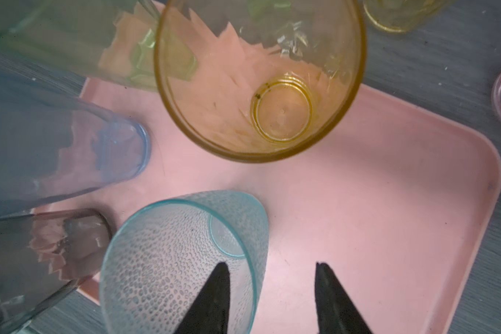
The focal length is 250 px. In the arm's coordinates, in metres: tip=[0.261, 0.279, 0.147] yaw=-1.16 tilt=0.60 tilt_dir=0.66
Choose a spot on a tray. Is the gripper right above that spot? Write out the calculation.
Tray: pixel (380, 204)
Where the gripper would land: (295, 211)
Gap right in the picture ≈ 0.075 m
Gap up in the picture ≈ 0.007 m
Picture right, in the arm's axes = (cos(yaw), sin(yaw)) = (cos(-1.16), sin(-1.16)) = (0.399, -0.917)
Picture up, in the arm's axes = (-sin(yaw), cos(yaw)) = (0.917, 0.399)
Move = gap right × picture right + gap up × picture up = 0.075 × (0.399, -0.917) + 0.007 × (0.917, 0.399) = (0.036, -0.066) m
Target = tip + move = (0.261, 0.279) + (0.036, -0.066) = (0.297, 0.213) m
Length of the move = √(0.036² + (-0.066)²) = 0.075 m
Lined up (within 0.02 m)? 0.075 ≥ 0.02, so no
